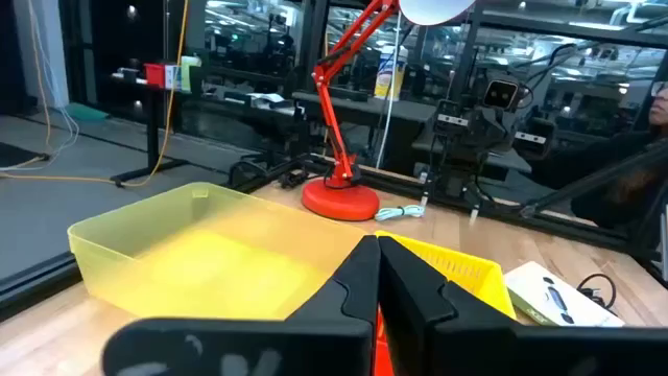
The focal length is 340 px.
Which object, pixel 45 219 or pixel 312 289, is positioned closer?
pixel 312 289

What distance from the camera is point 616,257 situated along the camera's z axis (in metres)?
0.64

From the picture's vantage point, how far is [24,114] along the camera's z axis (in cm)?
370.7

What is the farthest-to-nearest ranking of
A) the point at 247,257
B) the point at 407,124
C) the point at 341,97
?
the point at 341,97, the point at 407,124, the point at 247,257

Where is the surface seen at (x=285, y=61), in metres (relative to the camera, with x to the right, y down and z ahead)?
(-0.525, -1.325, 3.423)

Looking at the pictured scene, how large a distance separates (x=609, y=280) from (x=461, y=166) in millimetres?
316

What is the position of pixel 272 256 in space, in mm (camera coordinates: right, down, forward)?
(-83, 83, 437)

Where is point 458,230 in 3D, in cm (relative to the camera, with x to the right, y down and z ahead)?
(22.8, 7.2, 63.4)

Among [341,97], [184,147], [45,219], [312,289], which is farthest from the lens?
[184,147]

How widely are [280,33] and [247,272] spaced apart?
346.1 cm

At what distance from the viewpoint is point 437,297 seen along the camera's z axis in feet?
0.21

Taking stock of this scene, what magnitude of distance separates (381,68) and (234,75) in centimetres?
240.8

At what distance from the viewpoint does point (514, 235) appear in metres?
0.65

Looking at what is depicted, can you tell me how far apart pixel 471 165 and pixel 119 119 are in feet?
14.61

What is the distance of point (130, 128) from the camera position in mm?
3903

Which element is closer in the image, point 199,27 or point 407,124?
point 407,124

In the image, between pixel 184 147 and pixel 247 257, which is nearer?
pixel 247 257

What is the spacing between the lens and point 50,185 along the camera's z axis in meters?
2.39

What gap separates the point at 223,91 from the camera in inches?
89.97

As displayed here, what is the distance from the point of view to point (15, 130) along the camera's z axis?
3.33 meters

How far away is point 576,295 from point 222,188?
475mm

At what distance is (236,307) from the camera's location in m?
0.34

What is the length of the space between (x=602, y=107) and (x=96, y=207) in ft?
12.91
